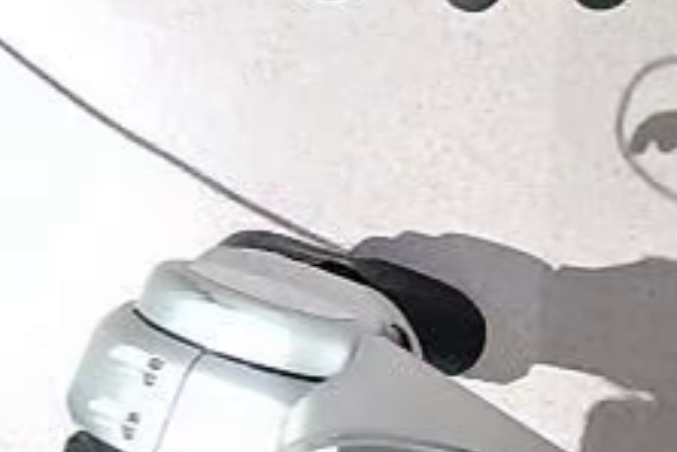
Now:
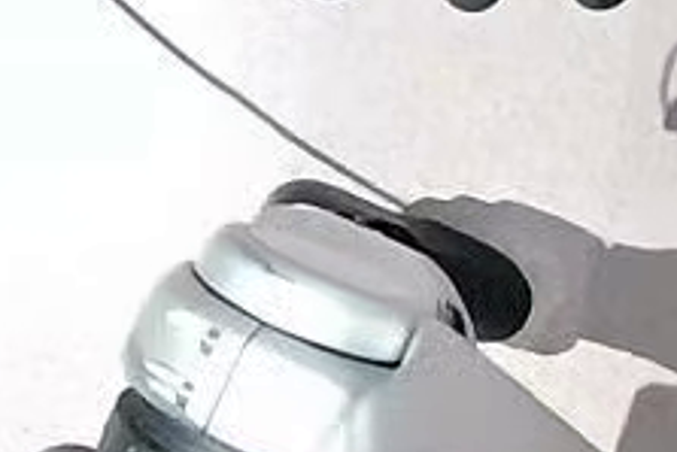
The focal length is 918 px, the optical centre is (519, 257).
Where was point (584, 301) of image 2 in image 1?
[537, 324]
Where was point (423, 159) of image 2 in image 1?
[366, 201]
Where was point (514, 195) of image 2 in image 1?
[459, 227]
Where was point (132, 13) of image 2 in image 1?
[56, 92]
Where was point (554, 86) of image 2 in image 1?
[485, 118]
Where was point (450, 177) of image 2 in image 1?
[395, 217]
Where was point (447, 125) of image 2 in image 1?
[385, 168]
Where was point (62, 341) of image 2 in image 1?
[16, 428]
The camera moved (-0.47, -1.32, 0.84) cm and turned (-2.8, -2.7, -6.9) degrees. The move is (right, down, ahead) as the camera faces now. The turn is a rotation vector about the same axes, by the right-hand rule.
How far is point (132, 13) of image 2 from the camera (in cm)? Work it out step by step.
In image 1: (56, 92)
Lens distortion: too large to triangulate
Depth by eye: about 61.5 cm
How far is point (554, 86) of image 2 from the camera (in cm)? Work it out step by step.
In image 1: (485, 118)
Lens distortion: small
Corrected for the turn = (485, 118) rotated by (2.8, 2.7, 6.9) degrees = (548, 71)
Parallax in y = 71 - 86 = -15 px
Pixels from centre = 71 - 257 = -186 px
Depth = (focal length * move down - pixels from centre * move ahead) / parallax = (918 * (-1.32) - (-186) * 0.84) / (-15) = (-1211.76 - (-156.24)) / (-15) = -1055.52 / (-15) = 70.4 cm
